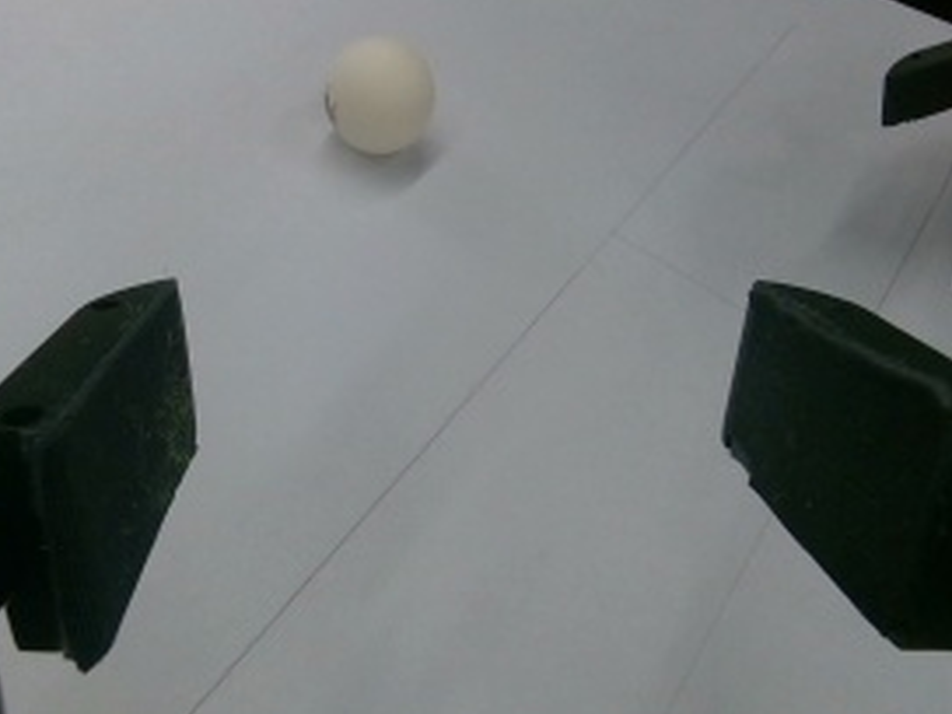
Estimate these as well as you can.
From the viewpoint of this photo, the white ball near (379,89) is 25.7 centimeters away.
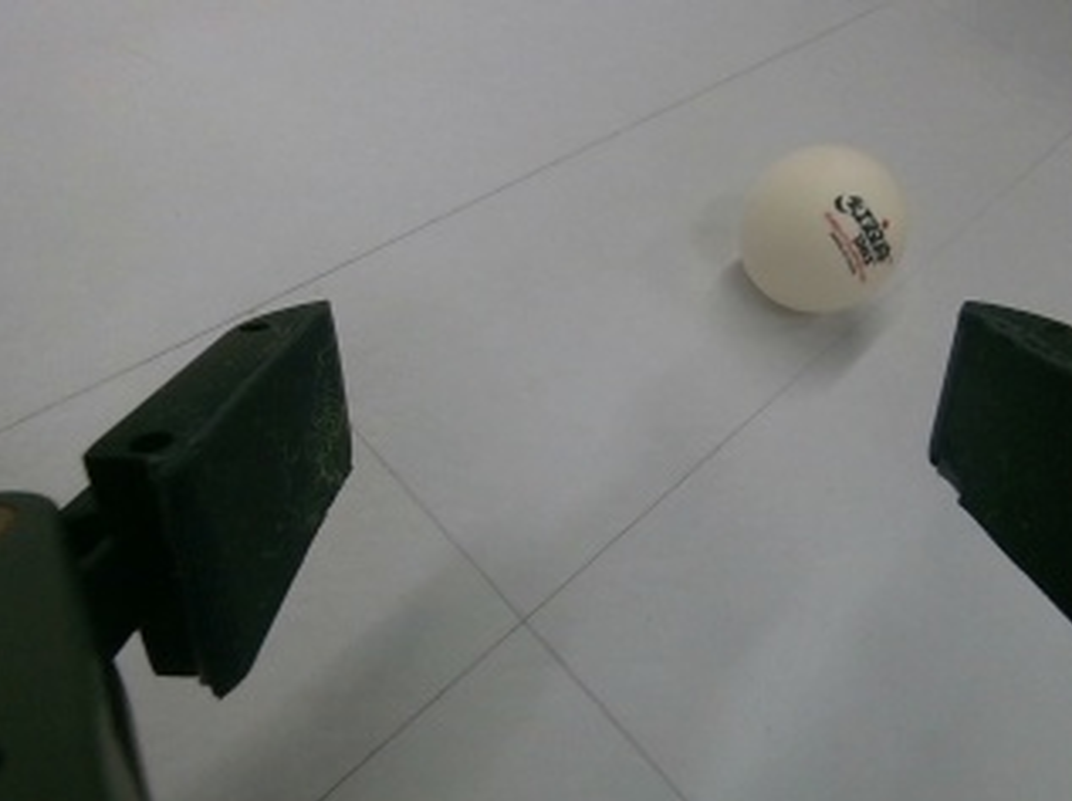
From the viewpoint of this photo, the white table tennis ball near (826,214) is 16.1 centimeters away.
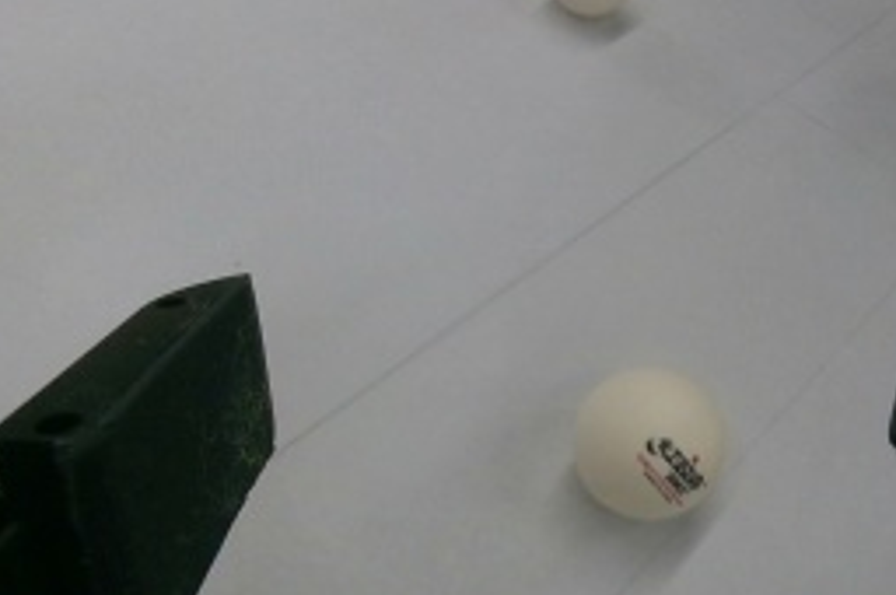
From the viewpoint of this photo, the white table tennis ball near (652,432) is 18.4 centimeters away.
